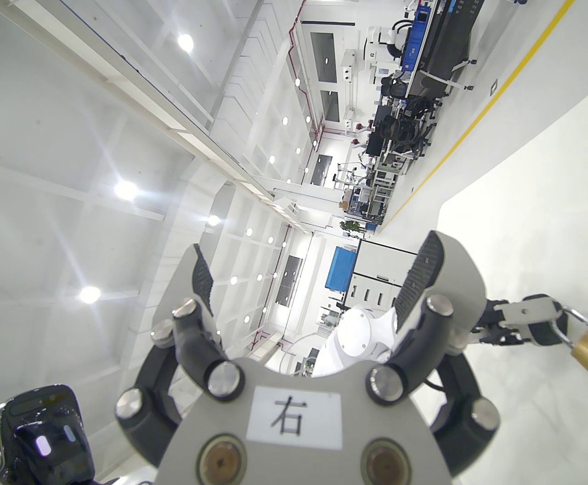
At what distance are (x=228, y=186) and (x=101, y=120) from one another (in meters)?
2.748

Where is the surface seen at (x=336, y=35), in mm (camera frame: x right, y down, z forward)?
(935, -5289, 5719)

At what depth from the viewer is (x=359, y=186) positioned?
607.9 centimetres

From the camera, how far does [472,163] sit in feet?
7.274

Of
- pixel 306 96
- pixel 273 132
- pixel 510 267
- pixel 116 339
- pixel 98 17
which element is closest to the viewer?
pixel 510 267

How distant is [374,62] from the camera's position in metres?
3.828

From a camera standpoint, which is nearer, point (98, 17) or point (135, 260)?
point (98, 17)

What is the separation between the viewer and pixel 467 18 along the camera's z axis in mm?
2000

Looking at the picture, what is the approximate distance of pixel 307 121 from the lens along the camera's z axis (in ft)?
23.860

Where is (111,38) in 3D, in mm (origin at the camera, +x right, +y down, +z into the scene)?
(-2524, -2528, 2527)

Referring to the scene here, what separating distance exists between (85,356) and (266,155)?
5516 millimetres

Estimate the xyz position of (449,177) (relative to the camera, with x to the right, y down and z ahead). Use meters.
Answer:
(1.890, -0.694, 2.794)

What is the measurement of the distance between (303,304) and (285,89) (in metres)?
6.445

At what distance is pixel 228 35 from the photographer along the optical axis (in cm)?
427.5

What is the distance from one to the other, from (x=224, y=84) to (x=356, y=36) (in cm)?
388.6

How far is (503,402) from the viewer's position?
29.6 centimetres

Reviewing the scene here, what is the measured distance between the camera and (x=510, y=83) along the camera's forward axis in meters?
1.721

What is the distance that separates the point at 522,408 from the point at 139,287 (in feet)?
16.262

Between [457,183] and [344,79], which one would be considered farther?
[344,79]

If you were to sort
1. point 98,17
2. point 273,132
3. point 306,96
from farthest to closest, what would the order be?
point 306,96 → point 273,132 → point 98,17

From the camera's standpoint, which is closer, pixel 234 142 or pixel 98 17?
pixel 98 17

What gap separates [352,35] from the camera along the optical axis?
220.97 inches

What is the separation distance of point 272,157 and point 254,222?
1896mm
